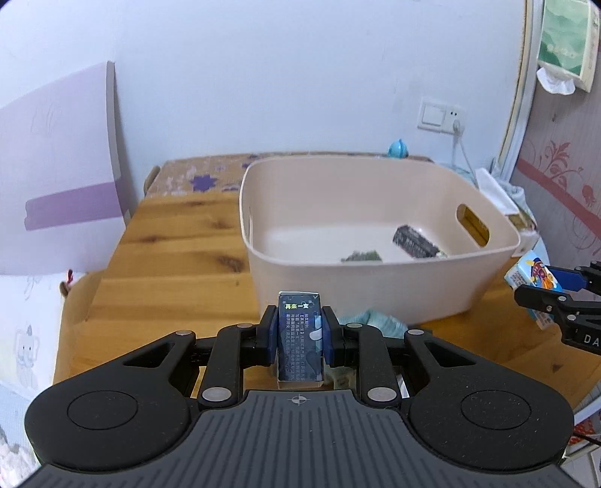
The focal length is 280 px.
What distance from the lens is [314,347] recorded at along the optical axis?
116 mm

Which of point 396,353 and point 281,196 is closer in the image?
point 396,353

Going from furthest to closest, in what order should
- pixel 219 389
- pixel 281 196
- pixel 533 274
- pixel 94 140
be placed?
pixel 94 140
pixel 281 196
pixel 533 274
pixel 219 389

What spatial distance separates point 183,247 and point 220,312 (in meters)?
0.137

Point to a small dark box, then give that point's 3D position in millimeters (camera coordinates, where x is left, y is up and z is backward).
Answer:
(301, 338), at (-1, -41, -118)

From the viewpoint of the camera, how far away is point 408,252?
1.271 feet

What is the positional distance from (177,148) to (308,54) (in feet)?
1.293

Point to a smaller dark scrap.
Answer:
(361, 255)

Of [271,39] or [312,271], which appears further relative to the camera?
[271,39]

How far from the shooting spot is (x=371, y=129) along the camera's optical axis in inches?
26.89

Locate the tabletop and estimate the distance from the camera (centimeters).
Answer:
(180, 270), 34.9 centimeters

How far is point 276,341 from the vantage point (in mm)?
113

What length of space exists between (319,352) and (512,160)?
1027 mm

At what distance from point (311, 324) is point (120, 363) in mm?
81

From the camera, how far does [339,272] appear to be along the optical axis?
0.654ft

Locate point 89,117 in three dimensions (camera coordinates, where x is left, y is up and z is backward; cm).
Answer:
(47.9, 29.4, -46.0)

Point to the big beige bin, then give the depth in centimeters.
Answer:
(376, 270), 20.1 centimeters

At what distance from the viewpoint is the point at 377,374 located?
0.069 m

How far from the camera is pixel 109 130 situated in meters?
0.492

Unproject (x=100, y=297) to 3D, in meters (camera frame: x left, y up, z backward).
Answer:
(0.263, -0.069, -0.299)

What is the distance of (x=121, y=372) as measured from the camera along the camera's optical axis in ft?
0.201
